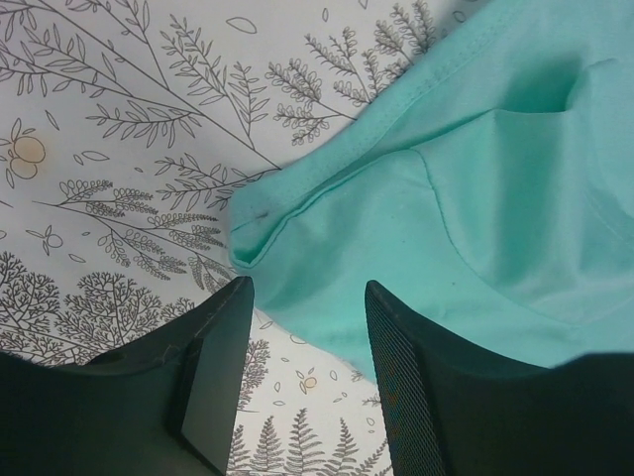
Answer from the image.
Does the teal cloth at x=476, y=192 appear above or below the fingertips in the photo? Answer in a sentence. In the photo, the teal cloth at x=476, y=192 is above the fingertips.
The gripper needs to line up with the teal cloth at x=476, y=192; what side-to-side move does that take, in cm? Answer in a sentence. The left-right offset of the teal cloth at x=476, y=192 with respect to the end effector is 8.3cm to the right.
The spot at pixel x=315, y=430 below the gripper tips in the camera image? Yes.
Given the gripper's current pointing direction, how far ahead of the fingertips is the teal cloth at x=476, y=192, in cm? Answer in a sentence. For the fingertips to be even with the teal cloth at x=476, y=192, the arm must advance 5.8cm.
